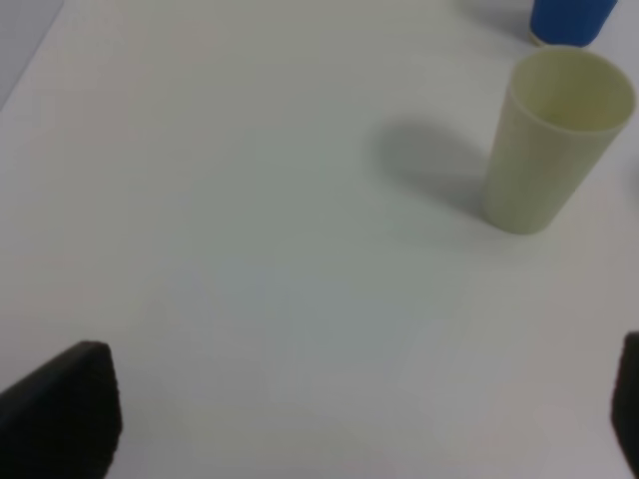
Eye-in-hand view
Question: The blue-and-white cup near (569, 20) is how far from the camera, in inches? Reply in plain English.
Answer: The camera is separated from the blue-and-white cup near (569, 20) by 19.3 in.

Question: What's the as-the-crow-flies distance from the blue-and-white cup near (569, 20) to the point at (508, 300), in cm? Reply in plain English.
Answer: The estimated distance from the point at (508, 300) to the blue-and-white cup near (569, 20) is 25.3 cm.

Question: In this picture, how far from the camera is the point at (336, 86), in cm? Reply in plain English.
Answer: Looking through the camera, the point at (336, 86) is about 50.3 cm away.

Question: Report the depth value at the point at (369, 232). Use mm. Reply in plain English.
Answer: The point at (369, 232) sits 411 mm from the camera.

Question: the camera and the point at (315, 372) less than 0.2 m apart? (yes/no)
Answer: no

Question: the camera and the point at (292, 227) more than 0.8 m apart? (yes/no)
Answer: no

